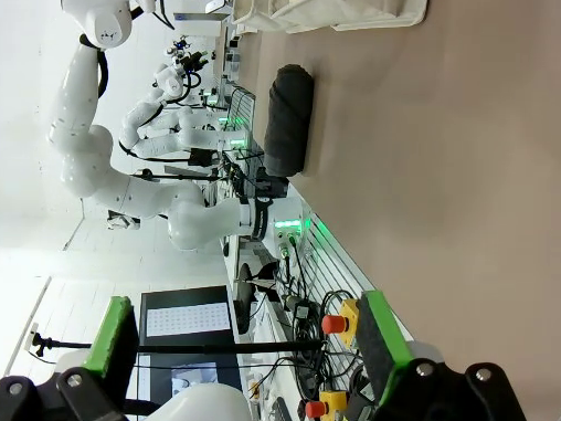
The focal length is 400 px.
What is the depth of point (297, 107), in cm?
71.5
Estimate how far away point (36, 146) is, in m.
4.560
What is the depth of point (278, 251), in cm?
121.0
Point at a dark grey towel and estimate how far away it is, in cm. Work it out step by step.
Location: (289, 117)
Edge pixels: (283, 176), (295, 64)
Size in the image = √((295 - 283)² + (176 - 64)²) = 113 px
Actual size ≈ 21.4 cm
Depth = focal length · actual size / size in the image = 400 · 21.4 / 113 = 75.8 cm
